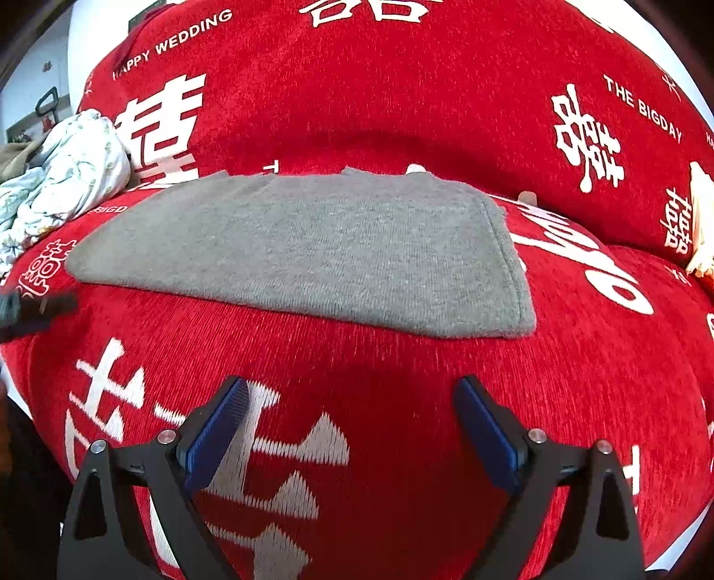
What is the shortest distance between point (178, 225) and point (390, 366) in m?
0.230

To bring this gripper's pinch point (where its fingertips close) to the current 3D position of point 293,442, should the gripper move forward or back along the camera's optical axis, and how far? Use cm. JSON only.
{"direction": "back", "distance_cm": 2.8}

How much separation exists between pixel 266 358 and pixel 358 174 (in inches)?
11.35

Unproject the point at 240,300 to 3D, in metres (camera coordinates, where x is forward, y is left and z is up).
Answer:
(0.147, 0.062, 0.002)

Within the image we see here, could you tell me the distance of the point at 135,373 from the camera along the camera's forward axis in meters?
0.118

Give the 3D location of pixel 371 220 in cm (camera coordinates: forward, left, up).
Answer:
(20.1, -1.6, 6.3)

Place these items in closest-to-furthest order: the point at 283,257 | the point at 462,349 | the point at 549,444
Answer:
the point at 549,444 < the point at 462,349 < the point at 283,257

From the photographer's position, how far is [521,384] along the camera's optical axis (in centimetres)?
11.2

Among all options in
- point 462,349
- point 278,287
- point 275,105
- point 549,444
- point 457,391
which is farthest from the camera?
point 275,105

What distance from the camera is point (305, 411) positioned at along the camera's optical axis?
0.364 feet

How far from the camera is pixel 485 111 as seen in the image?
11.41 inches

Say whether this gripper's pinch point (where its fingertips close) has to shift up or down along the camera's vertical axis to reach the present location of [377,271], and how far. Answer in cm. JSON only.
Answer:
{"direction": "up", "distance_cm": 5.5}

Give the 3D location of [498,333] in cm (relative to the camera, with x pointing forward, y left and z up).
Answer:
(12.7, -7.6, -1.5)

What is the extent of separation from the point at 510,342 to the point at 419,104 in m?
0.354

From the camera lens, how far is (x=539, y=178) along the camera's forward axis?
0.318m

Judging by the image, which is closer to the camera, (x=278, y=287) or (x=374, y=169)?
(x=278, y=287)

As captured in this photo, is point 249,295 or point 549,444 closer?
point 549,444

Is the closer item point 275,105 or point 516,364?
point 516,364

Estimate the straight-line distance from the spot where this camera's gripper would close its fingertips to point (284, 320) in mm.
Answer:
49

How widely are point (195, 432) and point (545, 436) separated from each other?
11.2 cm

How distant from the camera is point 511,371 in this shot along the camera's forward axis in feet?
0.385

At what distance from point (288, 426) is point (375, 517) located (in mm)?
53

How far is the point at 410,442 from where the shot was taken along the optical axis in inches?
3.94

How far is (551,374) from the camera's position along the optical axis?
0.372ft

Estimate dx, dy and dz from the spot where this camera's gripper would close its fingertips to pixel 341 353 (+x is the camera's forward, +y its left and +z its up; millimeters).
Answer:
(1, 5, 13)

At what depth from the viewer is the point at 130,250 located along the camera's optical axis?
0.193 m

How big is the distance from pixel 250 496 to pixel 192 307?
0.383ft
